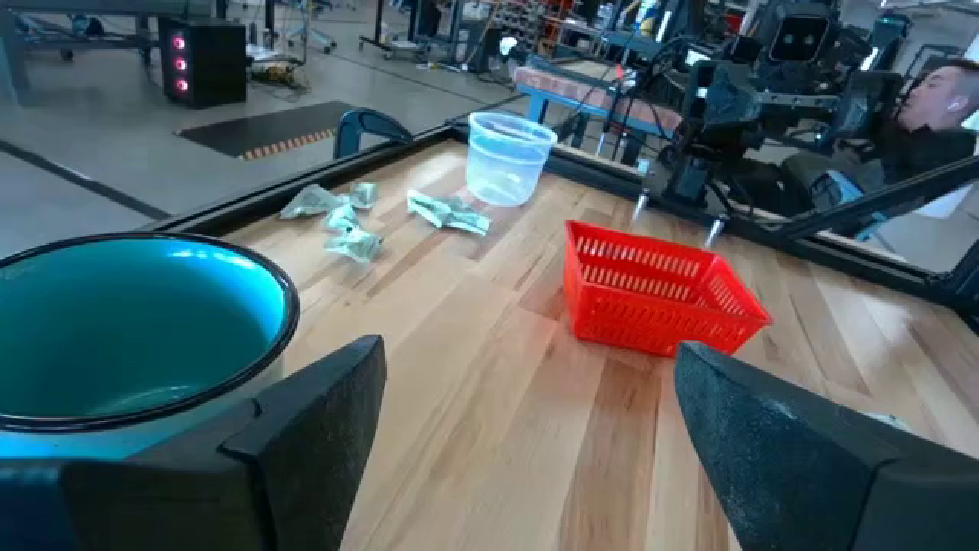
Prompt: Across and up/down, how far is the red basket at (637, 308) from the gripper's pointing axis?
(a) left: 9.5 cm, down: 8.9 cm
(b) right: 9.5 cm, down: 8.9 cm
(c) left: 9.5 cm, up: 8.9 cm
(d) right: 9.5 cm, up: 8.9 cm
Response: b

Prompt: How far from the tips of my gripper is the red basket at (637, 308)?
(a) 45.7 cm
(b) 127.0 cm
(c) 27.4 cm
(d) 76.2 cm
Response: c

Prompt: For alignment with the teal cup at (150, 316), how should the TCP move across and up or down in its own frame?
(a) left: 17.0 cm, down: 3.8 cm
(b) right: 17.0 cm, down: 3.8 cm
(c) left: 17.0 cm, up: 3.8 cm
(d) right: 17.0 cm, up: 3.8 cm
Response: a

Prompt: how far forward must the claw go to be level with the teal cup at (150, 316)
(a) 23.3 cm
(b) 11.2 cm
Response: b

